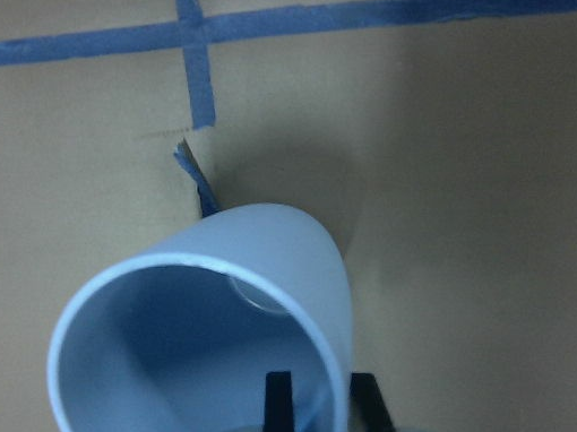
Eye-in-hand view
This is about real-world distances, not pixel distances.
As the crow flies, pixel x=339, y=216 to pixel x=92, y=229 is 11.0 cm.
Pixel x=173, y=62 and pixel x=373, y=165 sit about 9.1 cm from each other.
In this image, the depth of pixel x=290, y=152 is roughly 21.7 cm.
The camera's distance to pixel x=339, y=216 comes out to 22.3 cm.
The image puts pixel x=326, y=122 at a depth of 21.3 cm.
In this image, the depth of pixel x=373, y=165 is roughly 21.6 cm.
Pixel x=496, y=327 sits 23.4 cm from the camera.
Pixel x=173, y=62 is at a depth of 20.9 cm.
